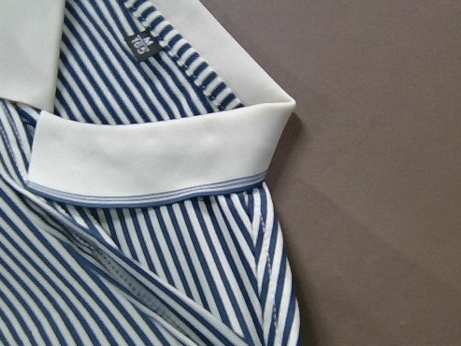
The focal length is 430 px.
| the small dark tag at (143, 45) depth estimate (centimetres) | 22 |
